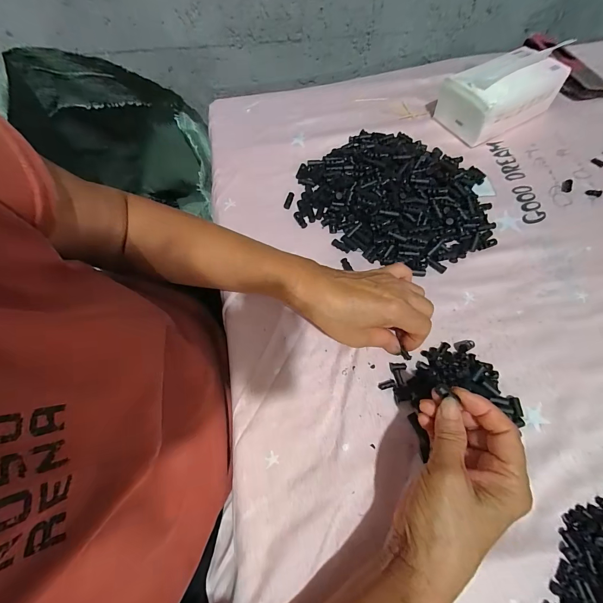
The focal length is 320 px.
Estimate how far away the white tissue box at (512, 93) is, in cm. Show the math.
Edges: (437, 122), (569, 67)
Actual size ≈ 21.5 cm
Apparent size = √((569 - 437)² + (122 - 67)²) = 143 px
Depth = focal length · actual size / apparent size = 320 · 21.5 / 143 = 48.1 cm
